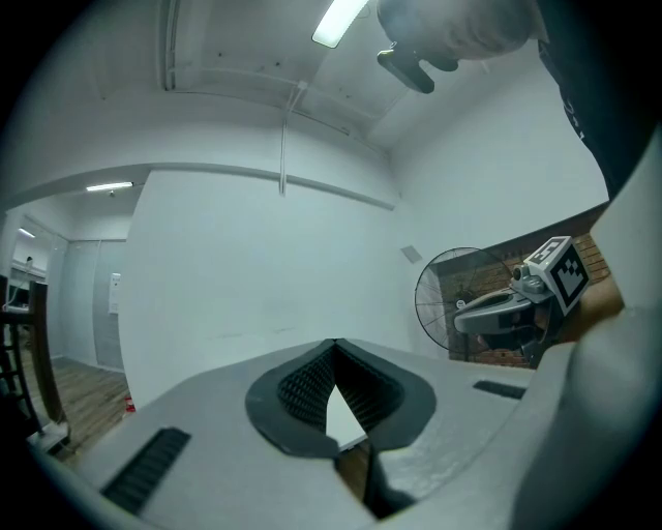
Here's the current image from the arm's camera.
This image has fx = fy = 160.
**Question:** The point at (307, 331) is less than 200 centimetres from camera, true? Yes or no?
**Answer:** Yes.

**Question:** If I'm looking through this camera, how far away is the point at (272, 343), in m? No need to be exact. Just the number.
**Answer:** 0.83

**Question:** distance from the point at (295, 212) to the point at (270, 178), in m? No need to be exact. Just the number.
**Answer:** 0.35

